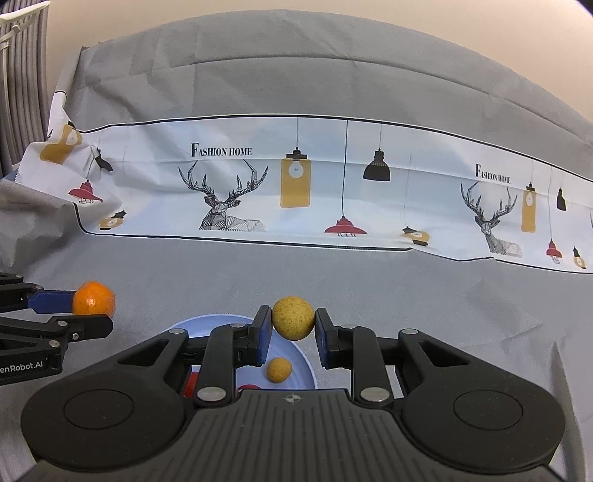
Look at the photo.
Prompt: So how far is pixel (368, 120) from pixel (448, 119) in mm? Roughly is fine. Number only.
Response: 188

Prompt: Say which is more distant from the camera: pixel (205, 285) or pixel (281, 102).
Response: pixel (281, 102)

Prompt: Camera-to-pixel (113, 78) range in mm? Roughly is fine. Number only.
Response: 455

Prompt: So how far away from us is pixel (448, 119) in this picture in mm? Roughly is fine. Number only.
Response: 488

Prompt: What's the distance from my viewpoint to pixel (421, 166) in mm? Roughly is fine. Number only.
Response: 530

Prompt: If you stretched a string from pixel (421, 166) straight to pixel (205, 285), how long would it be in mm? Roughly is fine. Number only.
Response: 485

